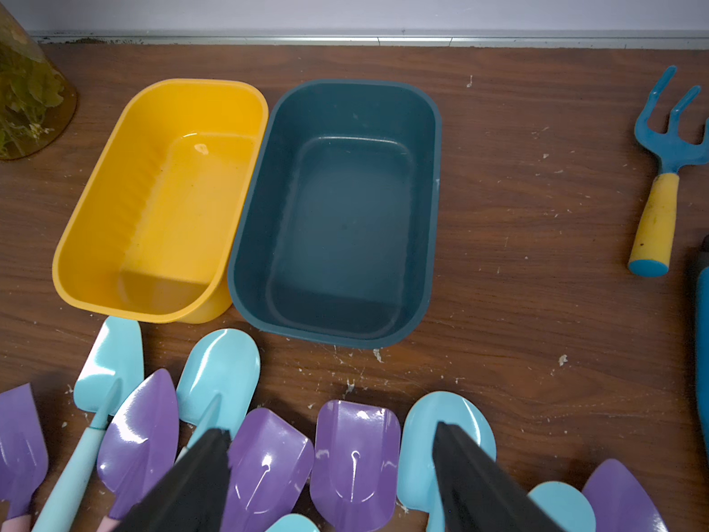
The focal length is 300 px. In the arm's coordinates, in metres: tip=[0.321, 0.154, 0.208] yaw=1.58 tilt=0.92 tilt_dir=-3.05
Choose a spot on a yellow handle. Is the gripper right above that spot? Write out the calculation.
Yellow handle: pixel (655, 233)
Going straight down, the gripper lands at: (347, 436)
Error right in the picture: about 0.286 m
Error up in the picture: about 0.159 m
Picture right, in the arm's axes = (cos(yaw), sin(yaw)) = (cos(1.58), sin(1.58)) = (-0.009, 1.000)
Picture up, in the arm's axes = (-sin(yaw), cos(yaw)) = (-1.000, -0.009)
Move = error right * picture right + error up * picture up = 0.286 * (-0.009, 1.000) + 0.159 * (-1.000, -0.009) = (-0.162, 0.285) m
Target = tip + move = (0.321, 0.154) + (-0.162, 0.285) = (0.159, 0.439) m
Distance to move = sqrt((-0.162)^2 + 0.285^2) = 0.328 m
Lined up (within 0.02 m)? 0.328 >= 0.02, so no
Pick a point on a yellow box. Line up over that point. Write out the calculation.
Yellow box: pixel (141, 258)
Going straight down, the gripper lands at: (347, 436)
Error right in the picture: about -0.230 m
Error up in the picture: about 0.166 m
Picture right, in the arm's axes = (cos(yaw), sin(yaw)) = (cos(1.58), sin(1.58)) = (-0.009, 1.000)
Picture up, in the arm's axes = (-sin(yaw), cos(yaw)) = (-1.000, -0.009)
Move = error right * picture right + error up * picture up = -0.230 * (-0.009, 1.000) + 0.166 * (-1.000, -0.009) = (-0.164, -0.231) m
Target = tip + move = (0.321, 0.154) + (-0.164, -0.231) = (0.157, -0.077) m
Distance to move = sqrt((-0.164)^2 + (-0.231)^2) = 0.283 m
Lined up already (within 0.02 m)? 0.283 >= 0.02, so no
